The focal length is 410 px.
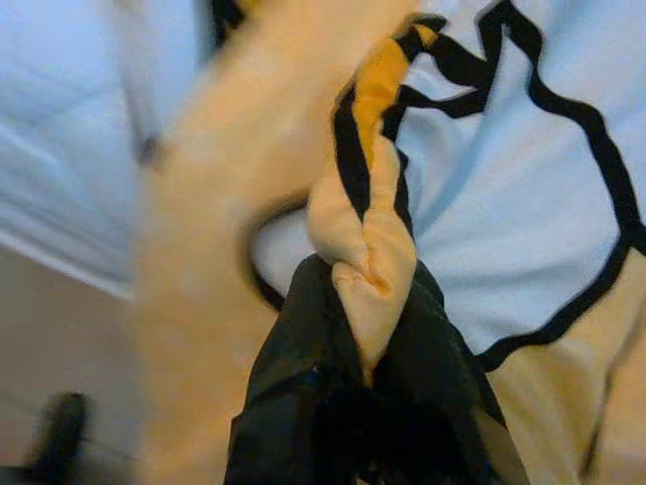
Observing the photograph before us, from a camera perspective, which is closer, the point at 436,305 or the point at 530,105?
the point at 436,305

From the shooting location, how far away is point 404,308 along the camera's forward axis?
65 millimetres

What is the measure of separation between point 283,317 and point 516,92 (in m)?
0.082

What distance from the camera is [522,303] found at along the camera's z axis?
0.099 m

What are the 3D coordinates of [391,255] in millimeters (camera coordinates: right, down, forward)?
(12, 2, 69)

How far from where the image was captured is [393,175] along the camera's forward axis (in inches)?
3.15

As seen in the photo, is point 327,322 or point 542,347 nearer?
point 327,322

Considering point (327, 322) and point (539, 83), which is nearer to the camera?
point (327, 322)

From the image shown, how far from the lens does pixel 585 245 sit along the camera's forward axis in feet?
0.325

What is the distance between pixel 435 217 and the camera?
10.0 cm

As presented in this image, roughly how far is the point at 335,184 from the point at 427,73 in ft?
0.140

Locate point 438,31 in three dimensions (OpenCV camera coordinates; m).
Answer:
(0.029, -0.051, 0.099)

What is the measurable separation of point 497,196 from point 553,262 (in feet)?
0.069

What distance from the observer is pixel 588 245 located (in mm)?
99

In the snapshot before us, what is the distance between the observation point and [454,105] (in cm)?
9.9

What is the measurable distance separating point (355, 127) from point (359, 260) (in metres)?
0.030

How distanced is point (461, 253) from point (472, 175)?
0.019 meters

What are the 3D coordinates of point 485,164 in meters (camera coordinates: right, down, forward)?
(0.040, -0.019, 0.100)

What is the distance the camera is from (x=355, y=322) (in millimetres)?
63

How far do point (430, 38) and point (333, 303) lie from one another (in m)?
0.073

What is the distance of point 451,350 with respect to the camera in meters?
0.059
